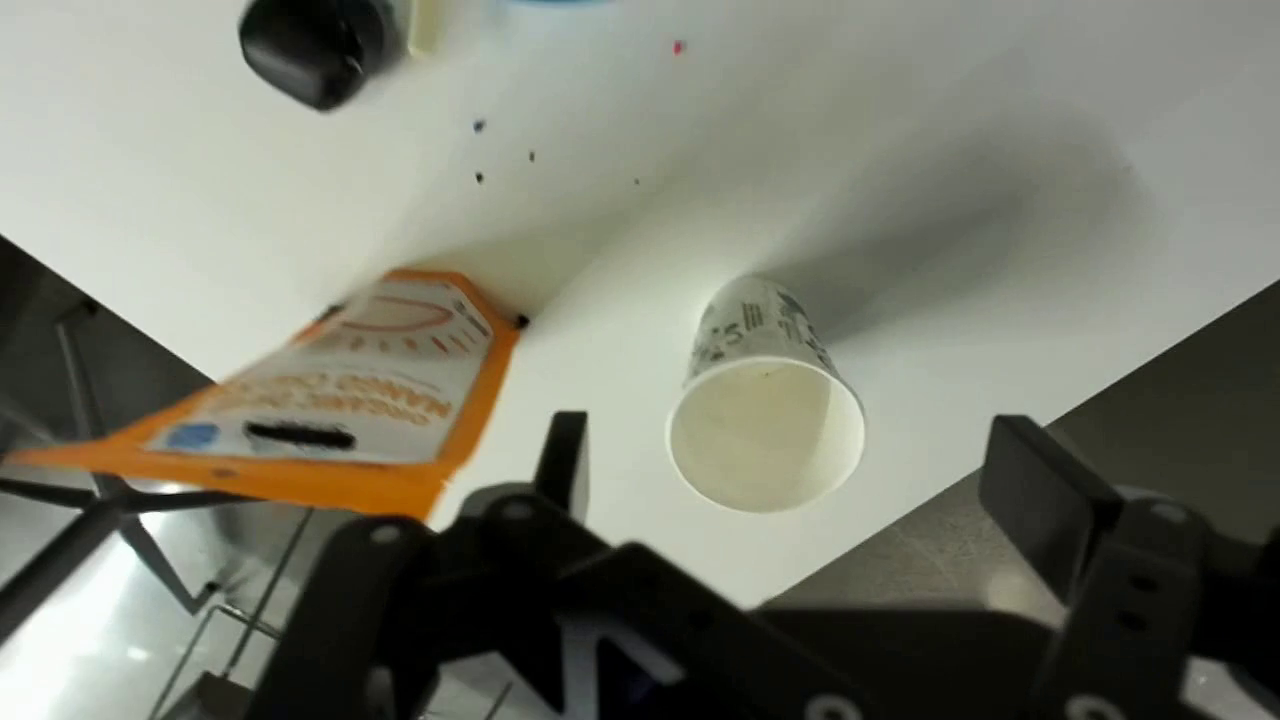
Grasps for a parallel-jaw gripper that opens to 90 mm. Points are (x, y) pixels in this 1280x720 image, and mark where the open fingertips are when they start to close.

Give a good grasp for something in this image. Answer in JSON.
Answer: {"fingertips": [[663, 414], [836, 339]]}

